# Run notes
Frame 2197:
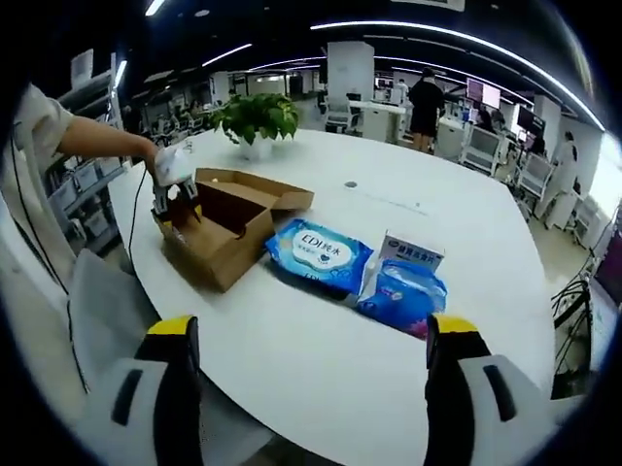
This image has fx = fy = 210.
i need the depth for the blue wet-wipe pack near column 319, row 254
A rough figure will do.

35 centimetres

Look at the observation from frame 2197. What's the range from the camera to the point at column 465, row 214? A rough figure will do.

49 centimetres

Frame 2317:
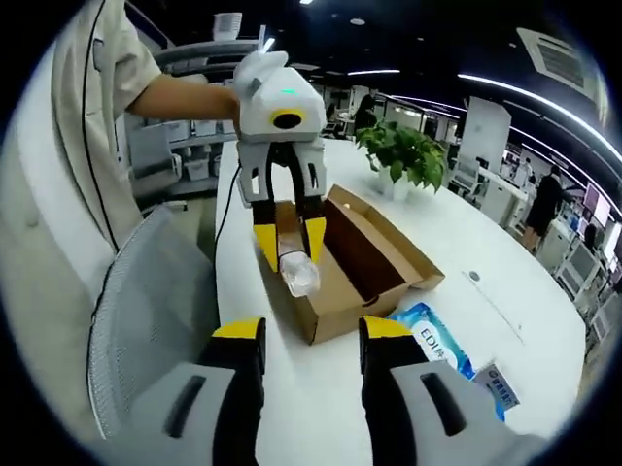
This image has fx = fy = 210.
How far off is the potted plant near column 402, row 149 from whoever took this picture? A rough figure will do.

61 centimetres

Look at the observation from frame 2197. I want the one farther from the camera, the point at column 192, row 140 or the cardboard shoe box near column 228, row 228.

the point at column 192, row 140

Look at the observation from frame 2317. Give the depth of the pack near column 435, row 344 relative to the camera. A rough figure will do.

24 centimetres

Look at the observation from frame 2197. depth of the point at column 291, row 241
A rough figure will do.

38 centimetres

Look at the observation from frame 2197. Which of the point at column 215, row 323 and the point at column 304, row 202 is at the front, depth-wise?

the point at column 215, row 323

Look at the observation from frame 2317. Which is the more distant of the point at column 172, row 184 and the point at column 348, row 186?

the point at column 172, row 184

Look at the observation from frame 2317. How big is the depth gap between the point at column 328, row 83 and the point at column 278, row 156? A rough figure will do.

526 centimetres

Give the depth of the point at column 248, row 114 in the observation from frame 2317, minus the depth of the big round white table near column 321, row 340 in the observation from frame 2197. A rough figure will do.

-12 centimetres

